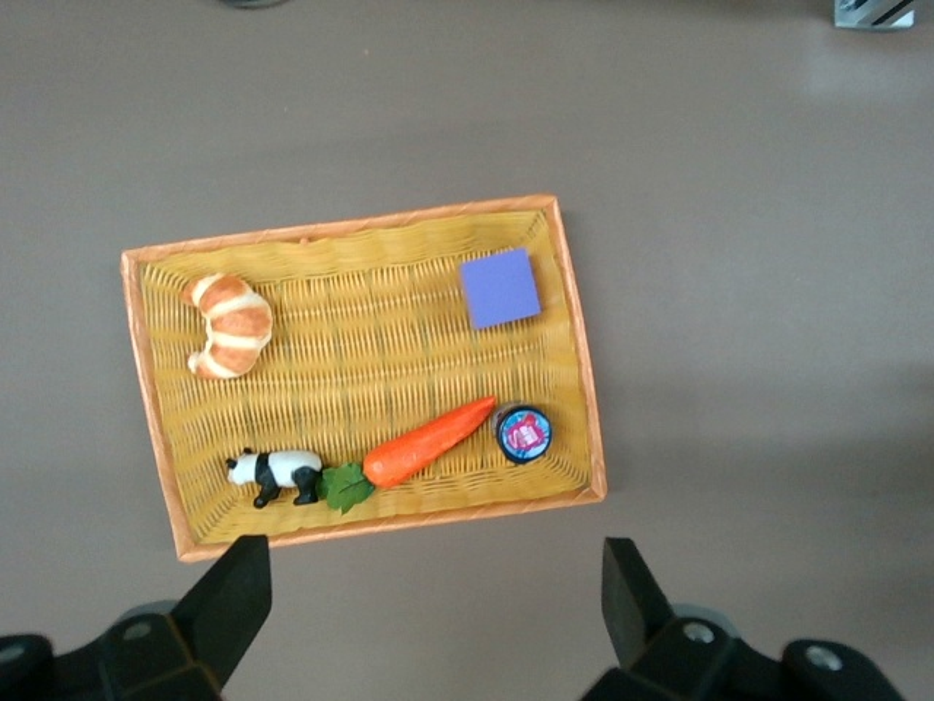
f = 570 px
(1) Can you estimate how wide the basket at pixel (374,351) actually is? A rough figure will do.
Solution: About 28cm.
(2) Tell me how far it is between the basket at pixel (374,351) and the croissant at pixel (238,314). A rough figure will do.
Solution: About 13cm.
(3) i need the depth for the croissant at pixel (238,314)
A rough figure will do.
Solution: About 51cm.
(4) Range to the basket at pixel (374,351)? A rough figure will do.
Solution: About 56cm.
